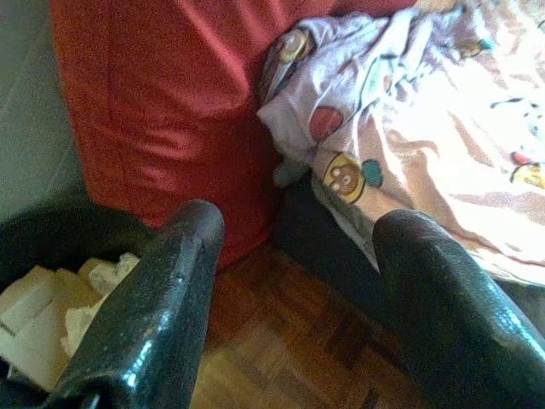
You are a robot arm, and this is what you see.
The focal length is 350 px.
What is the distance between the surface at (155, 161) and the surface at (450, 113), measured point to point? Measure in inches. 20.4 inches
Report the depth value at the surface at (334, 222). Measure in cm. 71.5 centimeters
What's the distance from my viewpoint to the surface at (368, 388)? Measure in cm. 78.9 centimeters
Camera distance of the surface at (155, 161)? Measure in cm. 51.1 centimeters
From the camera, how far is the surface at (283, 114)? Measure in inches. 22.5 inches
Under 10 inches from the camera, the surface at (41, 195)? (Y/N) N
